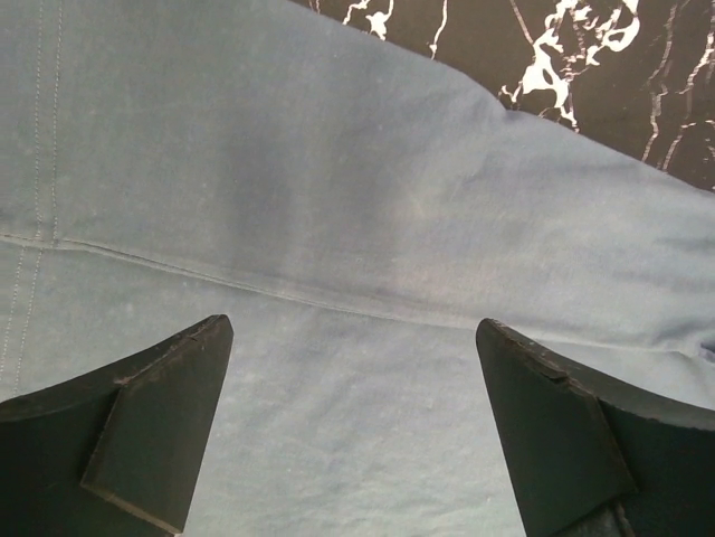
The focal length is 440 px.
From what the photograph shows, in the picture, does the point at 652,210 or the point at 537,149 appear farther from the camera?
the point at 652,210

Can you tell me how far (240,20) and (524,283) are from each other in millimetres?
196

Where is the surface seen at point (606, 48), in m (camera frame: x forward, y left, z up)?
(0.228, -0.131, 0.119)

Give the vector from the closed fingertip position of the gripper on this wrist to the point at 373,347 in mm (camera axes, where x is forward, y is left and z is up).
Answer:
(87, -10, -21)

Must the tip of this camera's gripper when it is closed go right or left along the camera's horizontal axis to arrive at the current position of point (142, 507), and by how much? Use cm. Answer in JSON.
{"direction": "left", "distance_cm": 4.4}

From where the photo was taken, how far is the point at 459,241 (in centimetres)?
23.4

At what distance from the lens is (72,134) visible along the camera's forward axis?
0.181 m

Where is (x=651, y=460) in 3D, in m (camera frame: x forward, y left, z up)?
(0.062, -0.042, -0.027)

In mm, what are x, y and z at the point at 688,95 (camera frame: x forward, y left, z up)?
(247, -189, 101)

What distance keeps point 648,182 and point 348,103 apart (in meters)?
0.184

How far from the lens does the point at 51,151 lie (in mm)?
181

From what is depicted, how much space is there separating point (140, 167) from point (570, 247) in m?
0.229

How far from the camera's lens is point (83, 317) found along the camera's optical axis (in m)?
0.199

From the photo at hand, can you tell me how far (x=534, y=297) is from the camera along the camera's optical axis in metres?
0.253

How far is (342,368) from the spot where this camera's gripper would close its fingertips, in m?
0.092

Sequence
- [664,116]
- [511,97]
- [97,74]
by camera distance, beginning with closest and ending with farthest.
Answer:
1. [97,74]
2. [511,97]
3. [664,116]

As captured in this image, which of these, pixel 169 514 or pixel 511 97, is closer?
pixel 169 514

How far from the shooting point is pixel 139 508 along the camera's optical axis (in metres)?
0.090

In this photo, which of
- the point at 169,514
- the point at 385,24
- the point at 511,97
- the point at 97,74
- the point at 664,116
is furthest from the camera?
the point at 664,116

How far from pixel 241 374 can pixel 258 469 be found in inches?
2.28

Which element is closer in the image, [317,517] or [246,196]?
[246,196]

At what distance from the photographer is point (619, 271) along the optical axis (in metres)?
0.263

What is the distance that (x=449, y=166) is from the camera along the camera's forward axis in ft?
0.730

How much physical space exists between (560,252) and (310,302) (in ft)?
0.480

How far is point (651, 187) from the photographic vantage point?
0.254m

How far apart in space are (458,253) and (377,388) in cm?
8.7

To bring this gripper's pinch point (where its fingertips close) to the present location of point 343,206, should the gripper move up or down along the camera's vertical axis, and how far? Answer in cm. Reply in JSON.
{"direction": "up", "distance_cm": 5.2}
